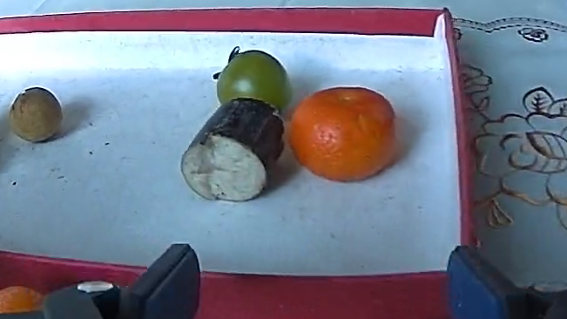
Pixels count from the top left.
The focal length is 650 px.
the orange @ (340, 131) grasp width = 4.4 cm
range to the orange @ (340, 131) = 25.4 cm
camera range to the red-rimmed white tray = 23.2 cm
